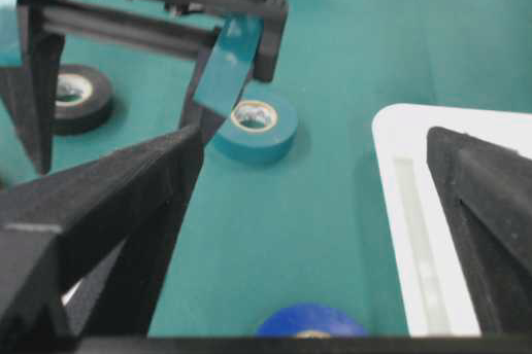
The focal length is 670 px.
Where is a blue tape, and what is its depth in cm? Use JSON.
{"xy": [301, 318], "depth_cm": 38.7}
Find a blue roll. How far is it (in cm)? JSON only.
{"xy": [258, 135], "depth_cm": 49.8}
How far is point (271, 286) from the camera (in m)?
0.420
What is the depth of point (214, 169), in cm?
48.8
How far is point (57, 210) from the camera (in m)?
0.097
